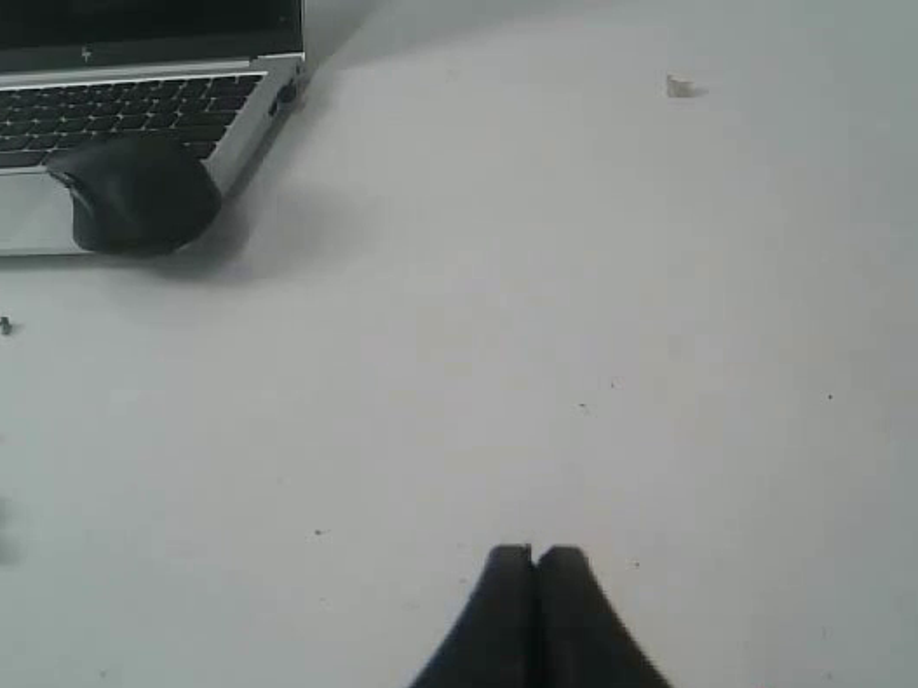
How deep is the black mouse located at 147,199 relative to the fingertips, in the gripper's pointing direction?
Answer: Still 29.0 cm.
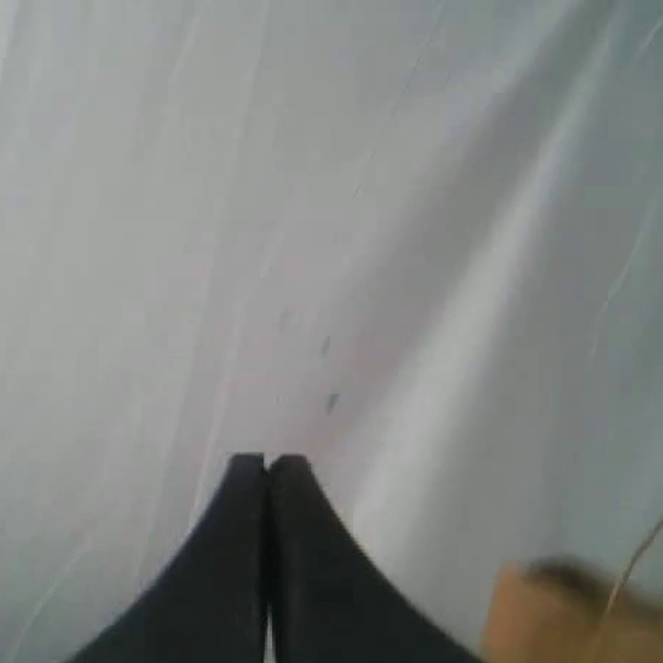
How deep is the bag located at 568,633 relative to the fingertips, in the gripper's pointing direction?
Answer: Still 23.2 cm.
